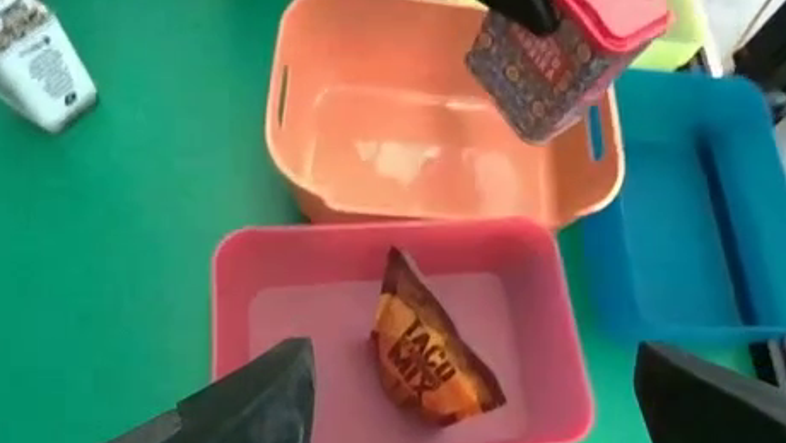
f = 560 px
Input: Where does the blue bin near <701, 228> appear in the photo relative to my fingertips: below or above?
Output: Above
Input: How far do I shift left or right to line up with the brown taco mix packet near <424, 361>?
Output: 0.012 metres left
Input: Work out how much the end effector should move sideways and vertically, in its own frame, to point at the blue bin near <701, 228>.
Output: 0.197 metres right and 0.064 metres down
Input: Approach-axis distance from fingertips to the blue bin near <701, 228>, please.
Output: 0.307 metres
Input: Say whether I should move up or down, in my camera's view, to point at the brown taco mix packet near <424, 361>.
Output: Down
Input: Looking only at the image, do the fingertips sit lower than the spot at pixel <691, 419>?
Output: No
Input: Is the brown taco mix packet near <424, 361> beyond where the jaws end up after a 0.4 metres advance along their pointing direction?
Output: No
